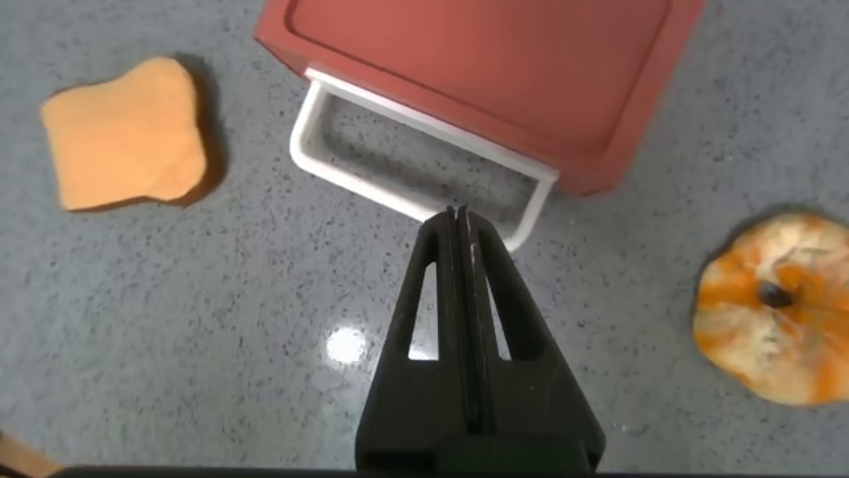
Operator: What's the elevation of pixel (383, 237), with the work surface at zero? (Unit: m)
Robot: 0.000 meters.
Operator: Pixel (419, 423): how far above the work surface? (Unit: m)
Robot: 0.222 meters.
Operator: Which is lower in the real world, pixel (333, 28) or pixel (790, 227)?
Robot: Pixel (790, 227).
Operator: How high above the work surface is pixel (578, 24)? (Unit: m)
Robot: 0.078 meters.
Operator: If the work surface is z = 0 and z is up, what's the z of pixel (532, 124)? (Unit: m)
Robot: 0.079 meters.
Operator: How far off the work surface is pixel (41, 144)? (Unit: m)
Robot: 0.000 meters.
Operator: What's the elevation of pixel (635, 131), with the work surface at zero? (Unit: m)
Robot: 0.079 meters.
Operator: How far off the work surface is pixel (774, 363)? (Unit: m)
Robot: 0.031 meters.
